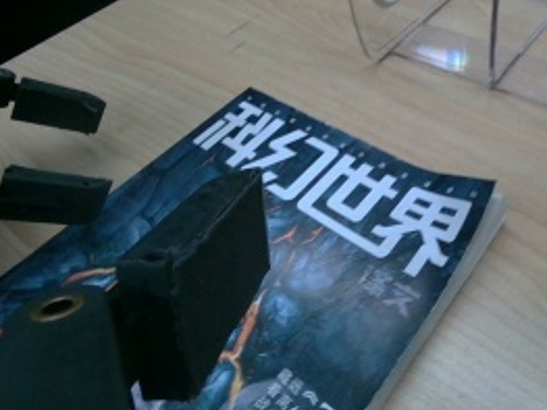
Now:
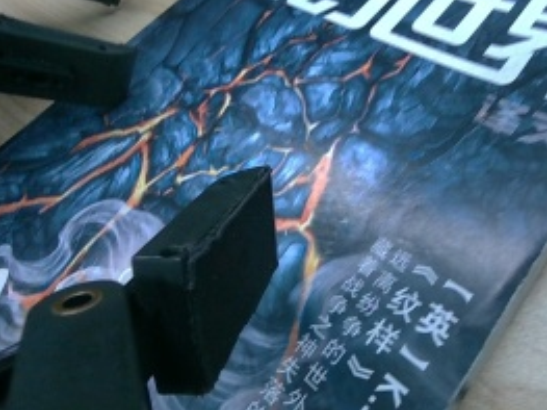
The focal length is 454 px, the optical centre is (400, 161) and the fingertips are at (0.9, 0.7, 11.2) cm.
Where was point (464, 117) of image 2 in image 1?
[351, 280]
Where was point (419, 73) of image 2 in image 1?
[326, 242]
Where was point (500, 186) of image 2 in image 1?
[365, 335]
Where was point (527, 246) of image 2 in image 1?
[374, 381]
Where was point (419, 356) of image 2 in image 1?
out of view
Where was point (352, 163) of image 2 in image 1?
[272, 310]
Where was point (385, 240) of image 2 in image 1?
[288, 371]
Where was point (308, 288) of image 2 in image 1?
[232, 404]
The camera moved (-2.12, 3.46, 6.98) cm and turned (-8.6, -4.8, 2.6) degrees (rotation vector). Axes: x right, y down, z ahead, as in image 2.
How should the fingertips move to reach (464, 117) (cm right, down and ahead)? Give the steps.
Same point in image 1: (351, 280)
Lens distortion: small
Corrected for the turn = (351, 280) rotated by (8.6, 4.8, -2.6) degrees = (394, 210)
Shift in y = 210 − 117 = 93 px
Pixels from centre = 210 − 161 = 49 px
Depth = (focal length × move down − pixels from centre × move ahead) ÷ shift = (454 × 3.46 − 49 × 6.98) ÷ 93 = (1570.84 − 342.02) ÷ 93 = 1228.82 ÷ 93 = 13.2 cm
Right of the camera = (x − centre x) × depth ÷ focal length = (464 − 400) × 13.2 ÷ 454 = 1.9 cm
Down from the camera = (y − centre y) × depth ÷ focal length = (117 − 161) × 13.2 ÷ 454 = -1.3 cm
Offset = (right, down, depth) − fingertips = (1.9, -1.3, 13.2) − (0.9, 0.7, 11.2) = (1.0, -2.0, 2.0) cm
Between the fingers? no
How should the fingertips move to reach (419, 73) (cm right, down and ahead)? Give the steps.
Same point in image 1: (326, 242)
Lens distortion: small
Corrected for the turn = (326, 242) rotated by (8.6, 4.8, -2.6) degrees = (368, 175)
Shift in y = 175 − 73 = 102 px
Pixels from centre = 175 − 161 = 14 px
Depth = (focal length × move down − pixels from centre × move ahead) ÷ shift = (454 × 3.46 − 14 × 6.98) ÷ 102 = (1570.84 − 97.72) ÷ 102 = 1473.12 ÷ 102 = 14.4 cm
Right of the camera = (x − centre x) × depth ÷ focal length = (419 − 400) × 14.4 ÷ 454 = 0.6 cm
Down from the camera = (y − centre y) × depth ÷ focal length = (73 − 161) × 14.4 ÷ 454 = -2.8 cm
Offset = (right, down, depth) − fingertips = (0.6, -2.8, 14.4) − (0.9, 0.7, 11.2) = (-0.3, -3.5, 3.2) cm
Between the fingers? no
